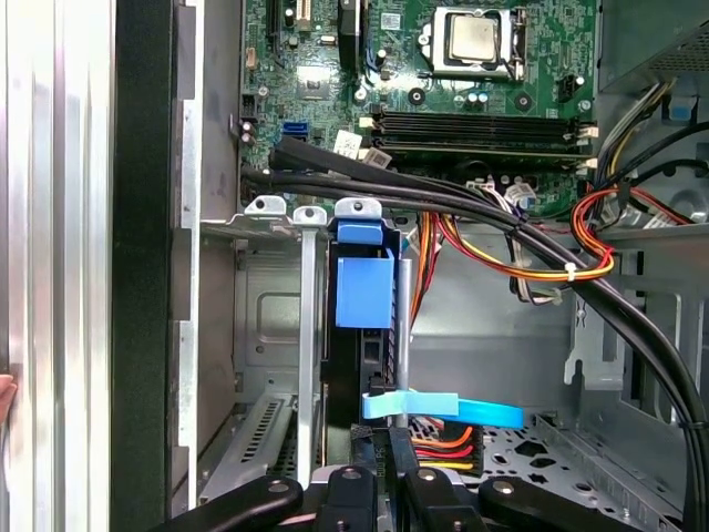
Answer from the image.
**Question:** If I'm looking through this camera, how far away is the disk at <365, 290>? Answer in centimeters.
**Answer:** 16.3 centimeters

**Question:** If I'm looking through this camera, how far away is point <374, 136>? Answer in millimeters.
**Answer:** 295 millimeters

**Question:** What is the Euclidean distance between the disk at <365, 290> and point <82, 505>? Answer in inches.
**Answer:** 12.1 inches

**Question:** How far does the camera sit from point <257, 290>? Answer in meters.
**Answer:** 0.314 meters

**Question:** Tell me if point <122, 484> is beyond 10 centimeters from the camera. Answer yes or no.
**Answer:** Yes

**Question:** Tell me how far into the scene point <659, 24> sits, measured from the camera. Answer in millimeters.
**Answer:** 254 millimeters

